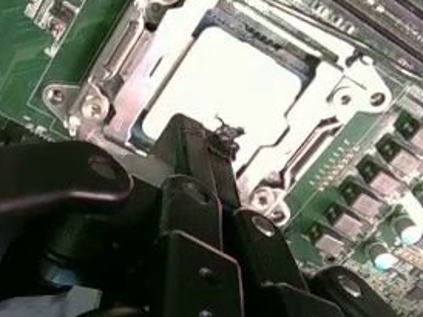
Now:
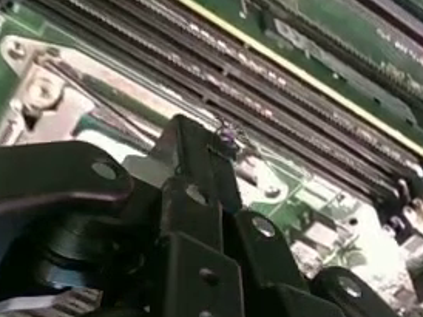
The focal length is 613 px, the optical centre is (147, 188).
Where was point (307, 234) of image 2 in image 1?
[412, 141]
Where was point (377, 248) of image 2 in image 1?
out of view
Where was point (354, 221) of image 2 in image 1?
out of view
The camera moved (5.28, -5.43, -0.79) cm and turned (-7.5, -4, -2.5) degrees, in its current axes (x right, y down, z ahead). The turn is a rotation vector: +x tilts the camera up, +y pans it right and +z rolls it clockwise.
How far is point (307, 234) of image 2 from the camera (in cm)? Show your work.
Match in image 1: (412, 141)
Lens distortion: small
Corrected for the turn = (412, 141) rotated by (7.5, 4, 2.5) degrees = (474, 69)
Parallax in x = 474 - 307 = 167 px
Pixels from centre = 474 - 147 = 327 px
Depth = (focal length × move right - pixels from centre × move ahead) / parallax = (613 × 5.28 - 327 × (-0.79)) / 167 = (3236.64 - (-258.33)) / 167 = 3494.97 / 167 = 20.9 cm
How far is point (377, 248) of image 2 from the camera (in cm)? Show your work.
Match in image 1: out of view, so can't triangulate
Estimated depth ≈ 21.9 cm
